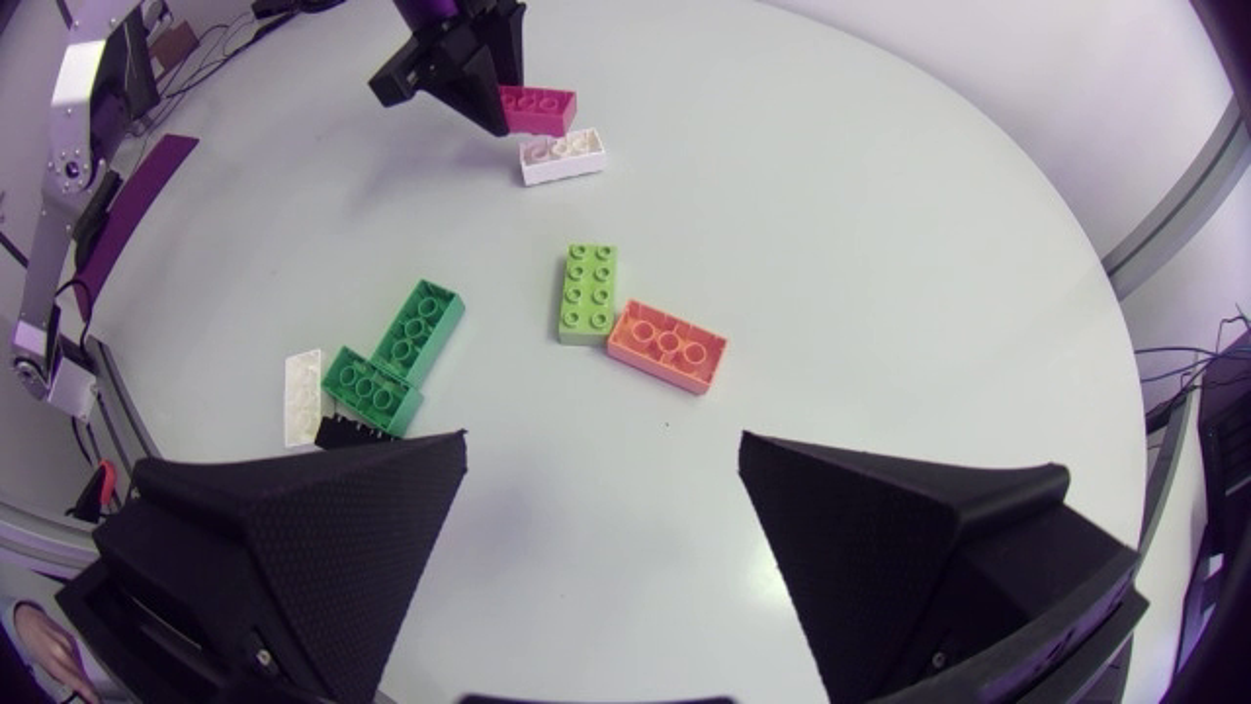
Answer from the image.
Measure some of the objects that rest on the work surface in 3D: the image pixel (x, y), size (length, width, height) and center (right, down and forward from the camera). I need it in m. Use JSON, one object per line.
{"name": "lime green toy brick", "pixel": [409, 347], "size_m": [0.062, 0.038, 0.023], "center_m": [-0.128, -0.011, 0.260]}

